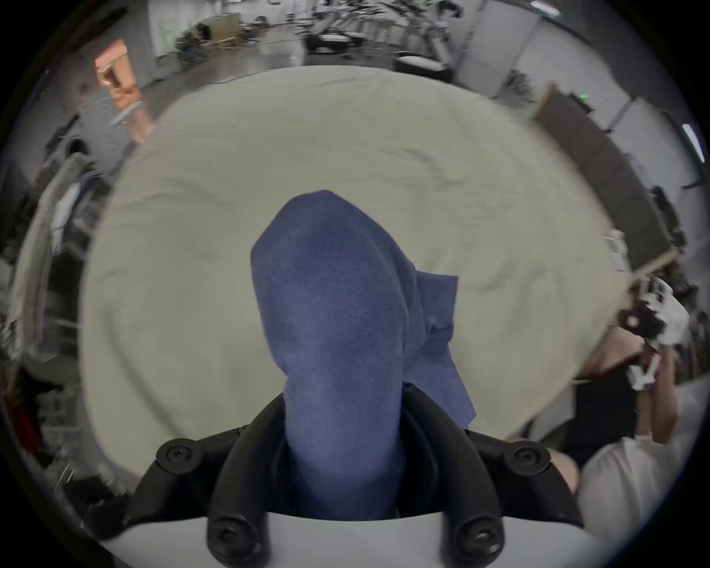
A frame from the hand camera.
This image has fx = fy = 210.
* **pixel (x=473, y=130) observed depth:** 41.6 centimetres
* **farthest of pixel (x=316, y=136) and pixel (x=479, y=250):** Pixel (x=316, y=136)
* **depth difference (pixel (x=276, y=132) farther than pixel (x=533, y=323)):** 8.0 centimetres
